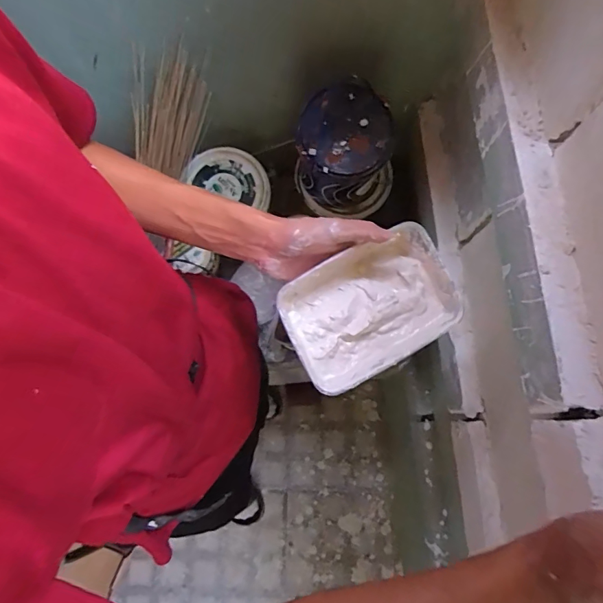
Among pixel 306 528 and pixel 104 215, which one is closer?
pixel 104 215

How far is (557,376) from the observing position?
442 millimetres

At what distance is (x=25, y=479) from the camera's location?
8.95 inches

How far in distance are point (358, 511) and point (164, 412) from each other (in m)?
1.183

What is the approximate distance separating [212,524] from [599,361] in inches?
26.41

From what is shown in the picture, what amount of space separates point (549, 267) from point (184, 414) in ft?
1.334

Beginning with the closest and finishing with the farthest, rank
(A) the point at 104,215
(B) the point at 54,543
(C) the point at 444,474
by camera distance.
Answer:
1. (B) the point at 54,543
2. (A) the point at 104,215
3. (C) the point at 444,474

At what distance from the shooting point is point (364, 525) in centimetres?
138.2

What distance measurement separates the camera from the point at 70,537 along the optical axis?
0.934 ft

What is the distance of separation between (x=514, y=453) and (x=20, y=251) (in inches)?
27.34

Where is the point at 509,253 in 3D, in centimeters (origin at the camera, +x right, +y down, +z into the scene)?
(24.8, -5.7, 52.4)

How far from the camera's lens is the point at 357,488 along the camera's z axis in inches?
55.61

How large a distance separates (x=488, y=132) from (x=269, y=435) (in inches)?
44.88

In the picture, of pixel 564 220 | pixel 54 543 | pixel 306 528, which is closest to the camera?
pixel 54 543

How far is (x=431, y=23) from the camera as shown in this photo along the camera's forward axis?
0.652m

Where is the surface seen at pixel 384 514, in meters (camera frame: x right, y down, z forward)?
(0.261, 0.671, 1.388)

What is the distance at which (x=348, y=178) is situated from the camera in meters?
0.686

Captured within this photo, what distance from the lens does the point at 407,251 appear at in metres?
0.480

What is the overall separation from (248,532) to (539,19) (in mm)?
1455

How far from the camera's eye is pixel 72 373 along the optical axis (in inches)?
10.16

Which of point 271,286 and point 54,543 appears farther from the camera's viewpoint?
point 271,286

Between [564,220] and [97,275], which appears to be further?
[564,220]

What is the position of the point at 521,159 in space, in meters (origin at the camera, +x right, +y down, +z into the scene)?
(0.248, -0.160, 0.496)
